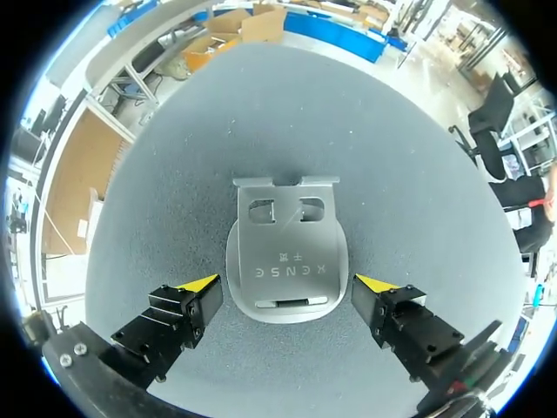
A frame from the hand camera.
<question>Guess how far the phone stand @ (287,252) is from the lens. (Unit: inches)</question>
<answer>4 inches.</answer>
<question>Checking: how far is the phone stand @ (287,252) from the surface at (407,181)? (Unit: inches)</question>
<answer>5 inches.</answer>
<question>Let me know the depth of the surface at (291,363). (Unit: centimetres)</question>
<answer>11 centimetres.</answer>
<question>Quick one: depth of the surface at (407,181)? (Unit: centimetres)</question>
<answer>14 centimetres.</answer>
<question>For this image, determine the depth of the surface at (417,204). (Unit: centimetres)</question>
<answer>14 centimetres.</answer>
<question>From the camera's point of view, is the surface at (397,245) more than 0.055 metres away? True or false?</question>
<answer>True.</answer>
